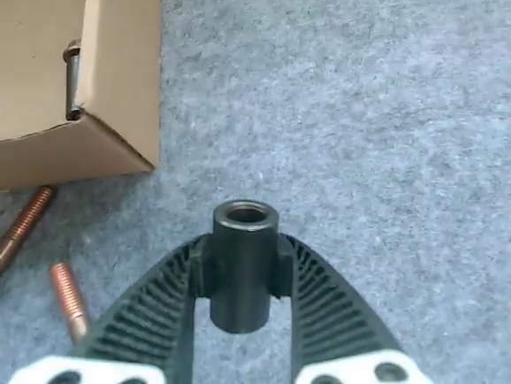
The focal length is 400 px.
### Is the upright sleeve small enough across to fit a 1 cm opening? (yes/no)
no

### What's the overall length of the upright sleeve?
It's 3.9 cm long.

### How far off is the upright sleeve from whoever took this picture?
11.4 cm.

